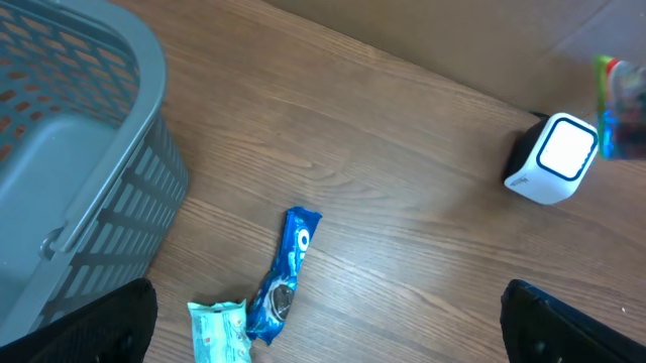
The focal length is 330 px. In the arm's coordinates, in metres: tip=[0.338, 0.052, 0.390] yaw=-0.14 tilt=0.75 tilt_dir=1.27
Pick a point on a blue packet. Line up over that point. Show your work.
Blue packet: pixel (273, 303)
Spot straight below the gripper: (284, 282)
Error right in the image ≈ -0.013 m
Error up in the image ≈ -0.026 m
Image right, in the arm's axes = (cos(yaw), sin(yaw)) = (cos(-0.14), sin(-0.14)) = (0.990, -0.140)
Image up, in the arm's axes = (-sin(yaw), cos(yaw)) = (0.140, 0.990)
Move = error right · image right + error up · image up = -0.013 · (0.990, -0.140) + (-0.026) · (0.140, 0.990) = (-0.017, -0.024) m
Target = tip + move = (0.338, 0.052) + (-0.017, -0.024) = (0.321, 0.028) m
Length of the move = √((-0.017)² + (-0.024)²) = 0.029 m
Already lined up (within 0.02 m)? 0.029 ≥ 0.02, so no
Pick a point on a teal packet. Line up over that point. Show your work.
Teal packet: pixel (218, 321)
Spot straight below the gripper: (284, 282)
Error right in the image ≈ -0.081 m
Error up in the image ≈ -0.048 m
Image right, in the arm's axes = (cos(yaw), sin(yaw)) = (cos(-0.14), sin(-0.14)) = (0.990, -0.140)
Image up, in the arm's axes = (-sin(yaw), cos(yaw)) = (0.140, 0.990)
Move = error right · image right + error up · image up = -0.081 · (0.990, -0.140) + (-0.048) · (0.140, 0.990) = (-0.087, -0.036) m
Target = tip + move = (0.338, 0.052) + (-0.087, -0.036) = (0.251, 0.016) m
Length of the move = √((-0.087)² + (-0.036)²) = 0.094 m
Already lined up (within 0.02 m)? 0.094 ≥ 0.02, so no
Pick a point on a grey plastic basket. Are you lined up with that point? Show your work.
Grey plastic basket: pixel (95, 176)
Spot straight below the gripper: (284, 282)
Error right in the image ≈ -0.134 m
Error up in the image ≈ 0.069 m
Image right, in the arm's axes = (cos(yaw), sin(yaw)) = (cos(-0.14), sin(-0.14)) = (0.990, -0.140)
Image up, in the arm's axes = (-sin(yaw), cos(yaw)) = (0.140, 0.990)
Move = error right · image right + error up · image up = -0.134 · (0.990, -0.140) + 0.069 · (0.140, 0.990) = (-0.123, 0.087) m
Target = tip + move = (0.338, 0.052) + (-0.123, 0.087) = (0.215, 0.139) m
Length of the move = √((-0.123)² + 0.087²) = 0.151 m
Lined up (within 0.02 m)? 0.151 ≥ 0.02, so no
